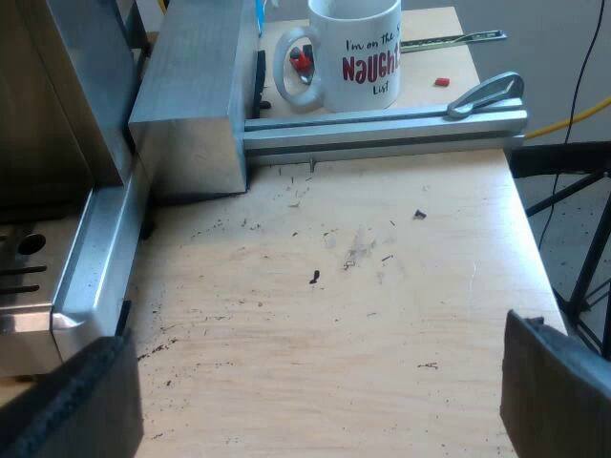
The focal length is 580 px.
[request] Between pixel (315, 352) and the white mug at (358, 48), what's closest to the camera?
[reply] Pixel (315, 352).
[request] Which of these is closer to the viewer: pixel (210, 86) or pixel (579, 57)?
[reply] Pixel (210, 86).
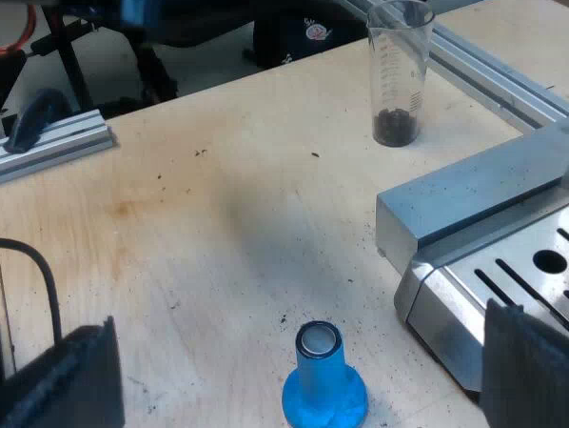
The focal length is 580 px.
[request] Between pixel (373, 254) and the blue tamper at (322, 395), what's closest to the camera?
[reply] The blue tamper at (322, 395).
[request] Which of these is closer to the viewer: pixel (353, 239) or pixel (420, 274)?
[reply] Pixel (420, 274).
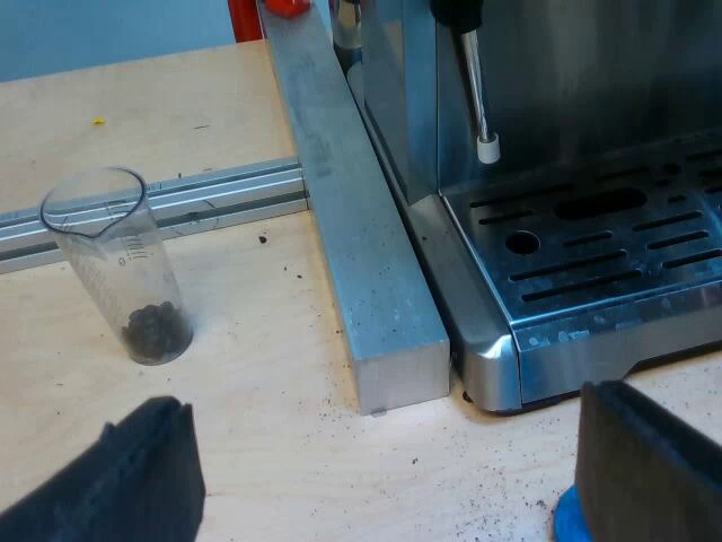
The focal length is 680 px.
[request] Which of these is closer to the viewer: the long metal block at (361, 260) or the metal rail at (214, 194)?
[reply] The long metal block.
